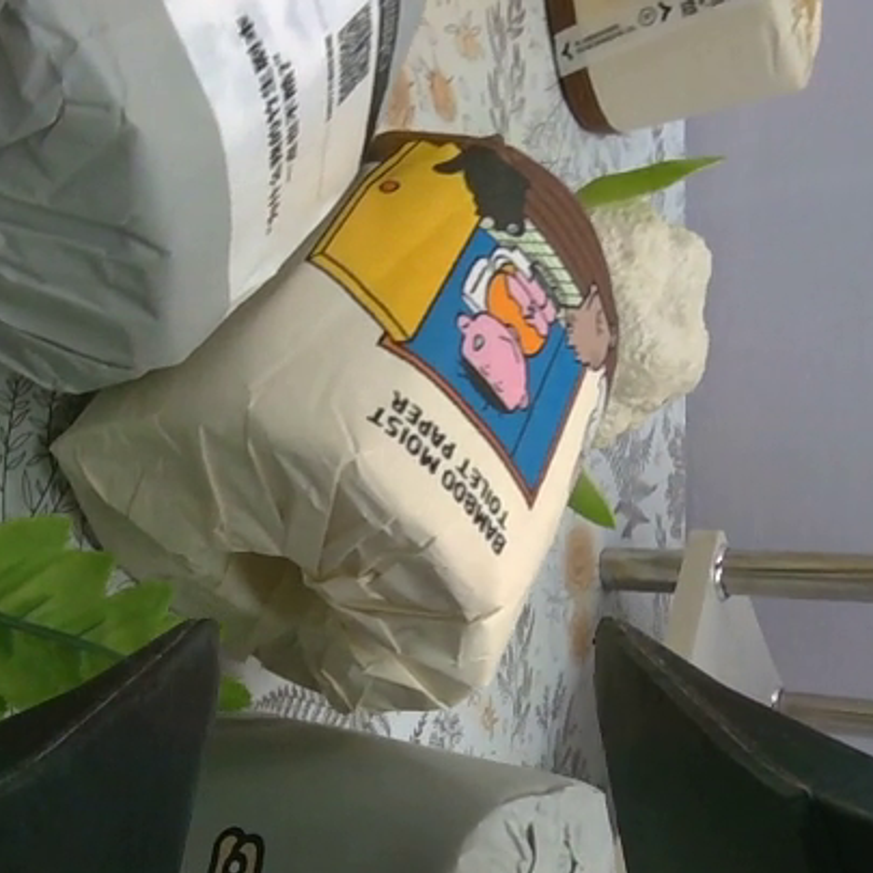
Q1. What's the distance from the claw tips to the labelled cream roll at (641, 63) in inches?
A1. The separation between the fingertips and the labelled cream roll at (641, 63) measures 15.1 in.

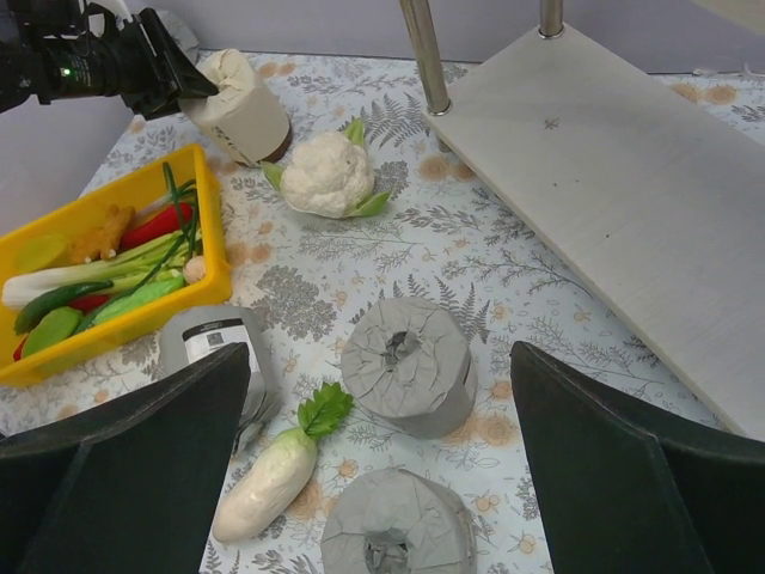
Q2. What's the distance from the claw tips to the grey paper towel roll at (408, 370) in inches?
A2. The separation between the fingertips and the grey paper towel roll at (408, 370) measures 9.1 in.

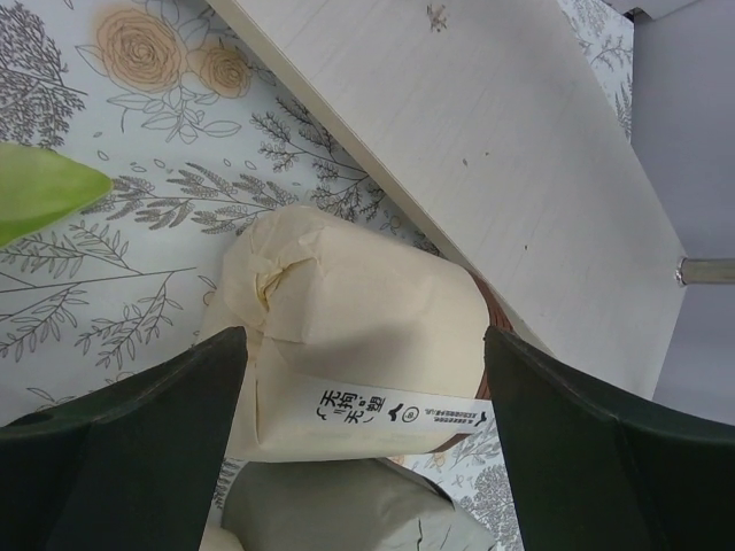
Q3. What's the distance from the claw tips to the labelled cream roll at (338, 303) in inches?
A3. The separation between the fingertips and the labelled cream roll at (338, 303) measures 0.7 in.

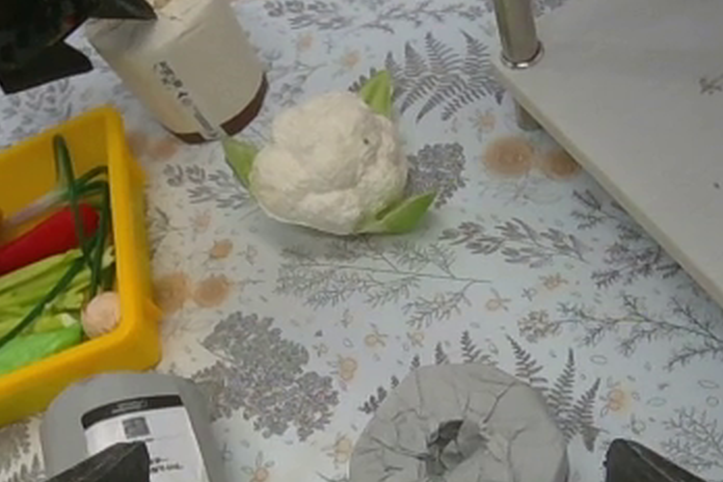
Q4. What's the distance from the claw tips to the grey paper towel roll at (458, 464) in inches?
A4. The separation between the fingertips and the grey paper towel roll at (458, 464) measures 10.0 in.

